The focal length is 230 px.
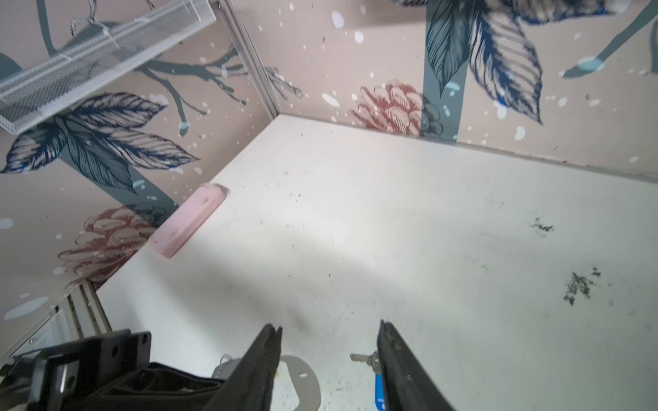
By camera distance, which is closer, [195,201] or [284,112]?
[195,201]

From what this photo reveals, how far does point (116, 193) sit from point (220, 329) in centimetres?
46.8

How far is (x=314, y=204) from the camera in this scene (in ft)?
1.77

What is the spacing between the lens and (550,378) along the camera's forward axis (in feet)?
0.89

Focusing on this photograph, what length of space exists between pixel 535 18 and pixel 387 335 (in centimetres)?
50.7

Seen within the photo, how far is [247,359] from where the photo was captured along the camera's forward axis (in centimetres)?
7.2

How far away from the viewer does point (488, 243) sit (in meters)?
0.38

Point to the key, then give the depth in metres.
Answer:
(363, 359), 0.332 metres

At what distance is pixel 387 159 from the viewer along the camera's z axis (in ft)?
1.84

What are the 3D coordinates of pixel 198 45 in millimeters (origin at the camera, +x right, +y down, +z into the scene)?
(-367, -416, 654)

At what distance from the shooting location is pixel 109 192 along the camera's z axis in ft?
1.95

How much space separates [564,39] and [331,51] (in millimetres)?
448

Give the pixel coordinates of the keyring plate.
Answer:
(306, 377)

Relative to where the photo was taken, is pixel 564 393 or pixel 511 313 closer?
pixel 564 393

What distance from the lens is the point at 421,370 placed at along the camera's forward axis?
6.9 cm

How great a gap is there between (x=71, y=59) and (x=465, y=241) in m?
0.81

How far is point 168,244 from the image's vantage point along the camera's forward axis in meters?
0.56

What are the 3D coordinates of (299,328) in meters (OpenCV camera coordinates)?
(-0.047, 0.196, 0.384)

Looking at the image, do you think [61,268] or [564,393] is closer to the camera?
[564,393]
